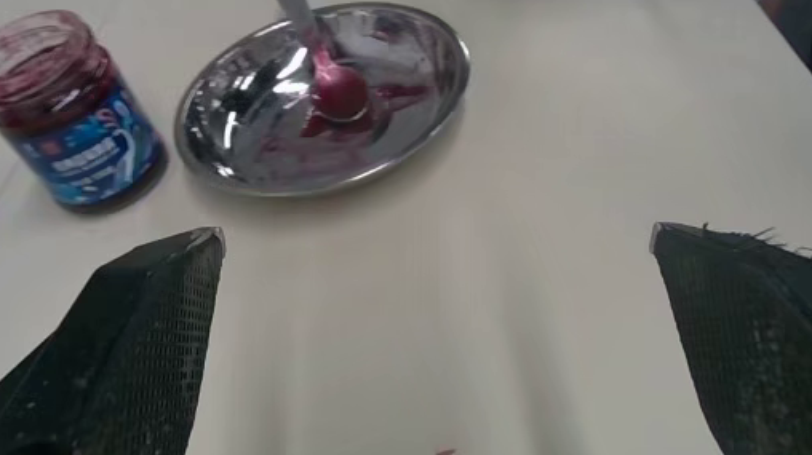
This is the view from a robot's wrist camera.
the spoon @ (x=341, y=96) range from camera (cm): 30.2
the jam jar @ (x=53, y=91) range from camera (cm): 25.4
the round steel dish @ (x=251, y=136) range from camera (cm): 31.0
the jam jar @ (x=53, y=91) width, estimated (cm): 5.2
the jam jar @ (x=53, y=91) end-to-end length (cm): 9.1
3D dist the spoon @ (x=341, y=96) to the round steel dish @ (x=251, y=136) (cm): 4.8
